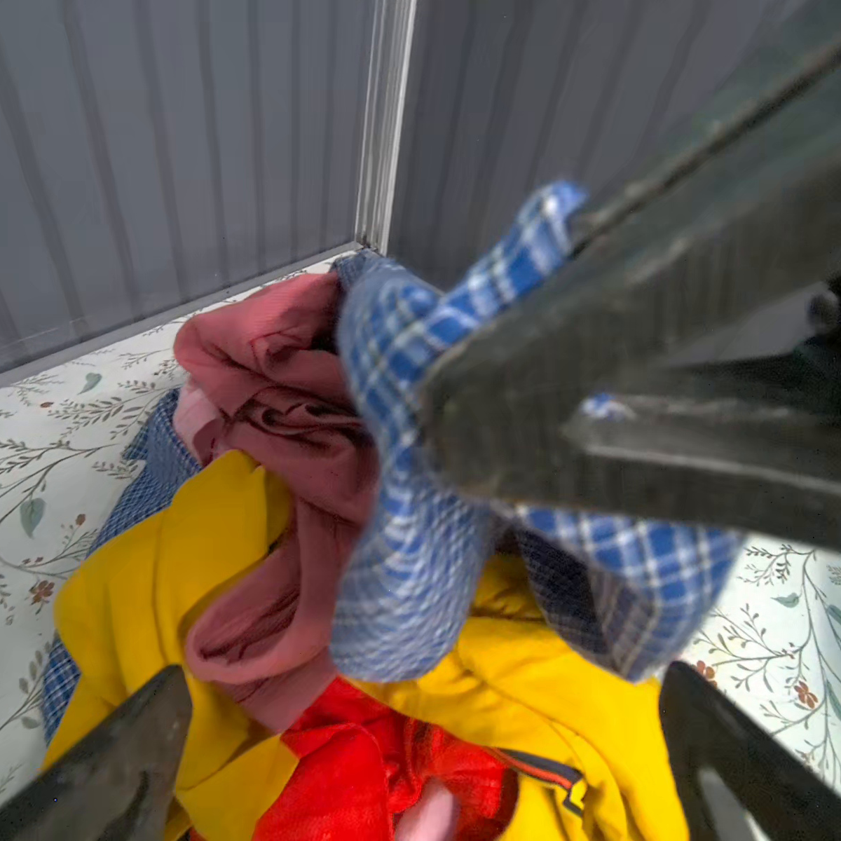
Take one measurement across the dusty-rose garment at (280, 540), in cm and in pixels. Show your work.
True size ≈ 19.5 cm
Edges: (269, 287), (289, 725)
Apparent size = √((289 - 269)² + (725 - 287)²) = 438 px
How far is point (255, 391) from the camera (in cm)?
25.4
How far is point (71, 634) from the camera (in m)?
0.209
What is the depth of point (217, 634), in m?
0.180
